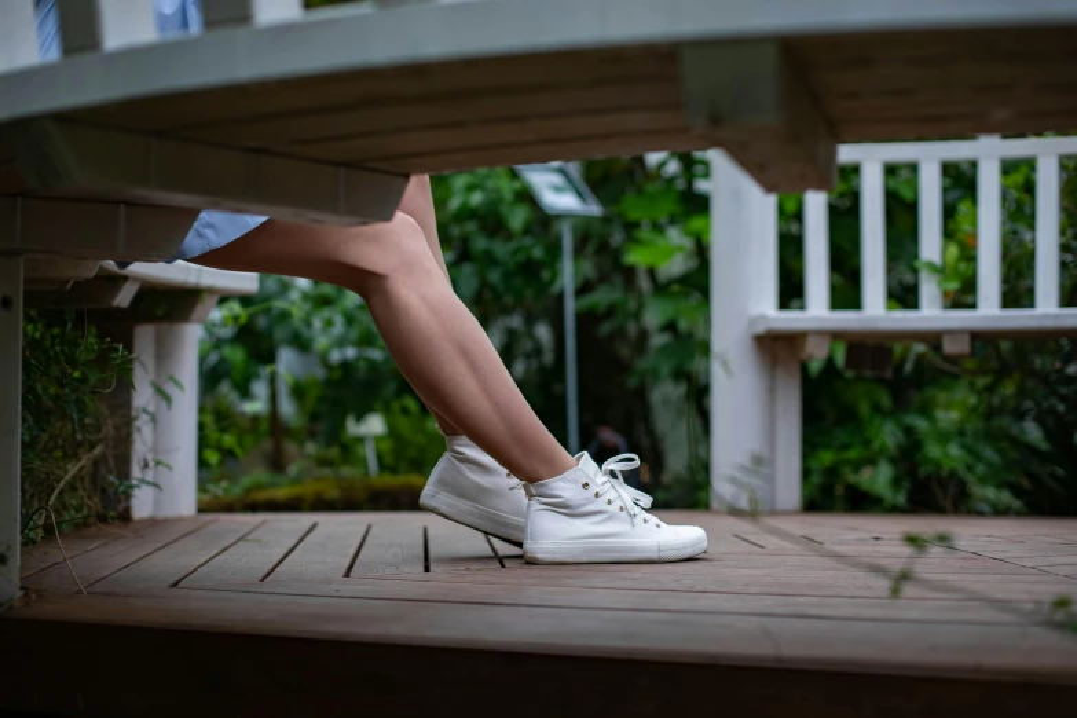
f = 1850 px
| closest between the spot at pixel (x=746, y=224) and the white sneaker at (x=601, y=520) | The white sneaker at (x=601, y=520). |
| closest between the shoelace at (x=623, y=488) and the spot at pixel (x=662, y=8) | The spot at pixel (x=662, y=8). |
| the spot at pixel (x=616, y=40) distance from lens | 5.8ft. |
